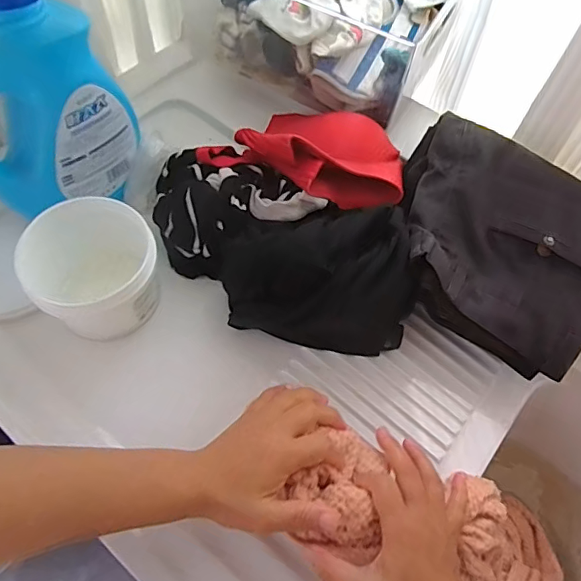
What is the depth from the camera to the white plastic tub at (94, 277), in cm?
53.2
